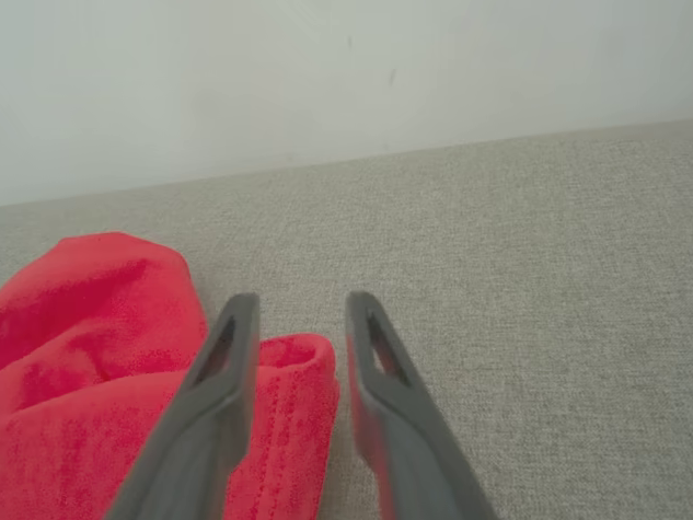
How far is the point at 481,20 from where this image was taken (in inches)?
17.44

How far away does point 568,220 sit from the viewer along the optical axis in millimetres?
251

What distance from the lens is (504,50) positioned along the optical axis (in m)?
0.454

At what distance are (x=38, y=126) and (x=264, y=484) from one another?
0.571 meters

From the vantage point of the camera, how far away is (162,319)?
215mm

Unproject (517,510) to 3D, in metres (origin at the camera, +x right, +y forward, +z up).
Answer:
(0.050, 0.153, -0.073)

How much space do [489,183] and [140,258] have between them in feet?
0.604

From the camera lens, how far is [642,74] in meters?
0.446

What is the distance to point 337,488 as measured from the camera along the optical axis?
0.169m

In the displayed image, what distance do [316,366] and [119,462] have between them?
60 mm

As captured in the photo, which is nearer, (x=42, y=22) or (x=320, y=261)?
(x=320, y=261)

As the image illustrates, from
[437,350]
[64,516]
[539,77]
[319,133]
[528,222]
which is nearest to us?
[64,516]

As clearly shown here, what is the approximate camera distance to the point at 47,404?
14.9 centimetres

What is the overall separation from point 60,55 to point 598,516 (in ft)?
1.897

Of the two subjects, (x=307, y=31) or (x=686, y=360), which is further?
(x=307, y=31)

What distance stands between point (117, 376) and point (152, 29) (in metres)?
0.401

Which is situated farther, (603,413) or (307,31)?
(307,31)

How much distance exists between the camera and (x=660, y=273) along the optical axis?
0.697ft

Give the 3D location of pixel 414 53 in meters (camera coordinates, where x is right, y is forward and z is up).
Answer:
(0.057, 0.467, 0.175)

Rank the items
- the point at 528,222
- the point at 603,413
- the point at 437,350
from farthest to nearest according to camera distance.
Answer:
the point at 528,222
the point at 437,350
the point at 603,413

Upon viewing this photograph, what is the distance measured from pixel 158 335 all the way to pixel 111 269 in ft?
0.144

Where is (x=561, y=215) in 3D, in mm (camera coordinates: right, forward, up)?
(100, 257, 21)

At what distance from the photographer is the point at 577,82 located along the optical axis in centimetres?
45.8
